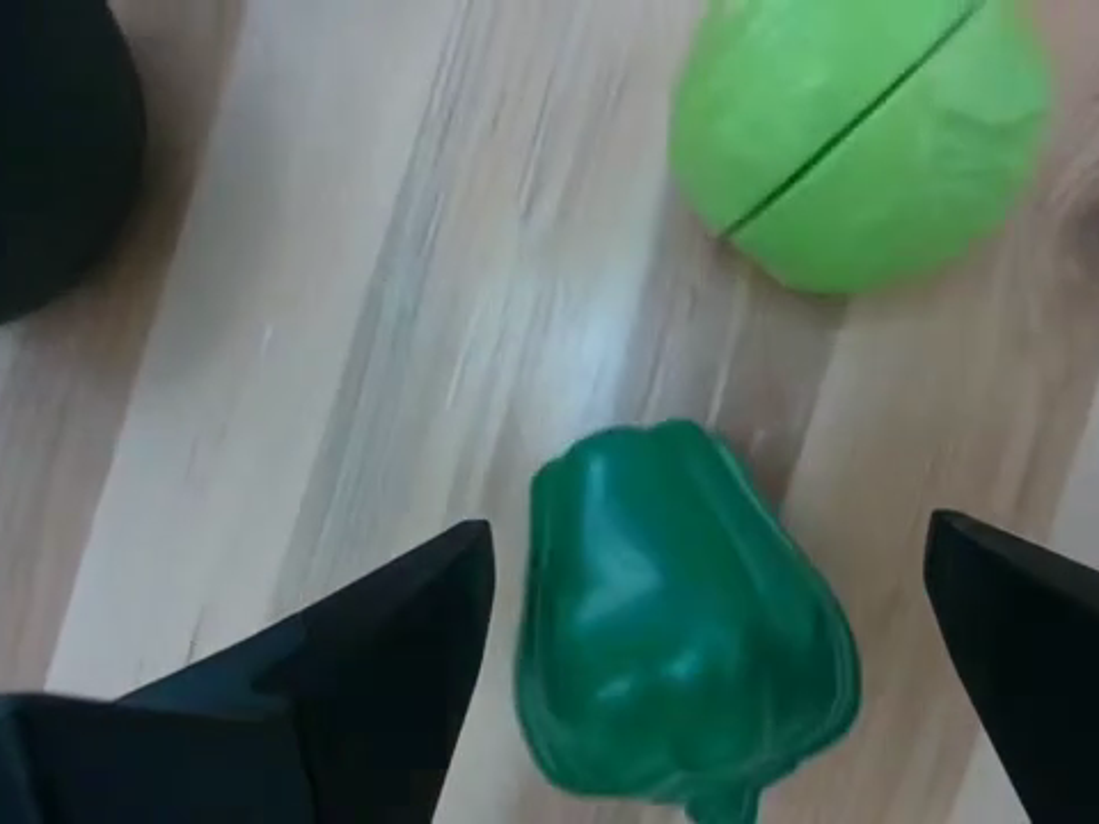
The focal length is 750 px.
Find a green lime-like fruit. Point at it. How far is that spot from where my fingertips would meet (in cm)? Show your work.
Where the fingertips would meet: pixel (706, 549), depth ≈ 11.0 cm
Green lime-like fruit: pixel (862, 115), depth ≈ 9.3 cm
Forward = object depth - fingertip depth = 9.3 - 11.0 = -1.7 cm
Right of the fingertips ≈ 1.8 cm
Down from the fingertips ≈ -5.7 cm
Total distance = sqrt(forward^2 + right^2 + down^2) = sqrt((-1.7)^2 + 1.8^2 + (-5.7)^2) = 6.2 cm
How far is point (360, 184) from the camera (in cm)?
14.4
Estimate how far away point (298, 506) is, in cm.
14.5
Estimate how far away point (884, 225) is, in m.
0.10
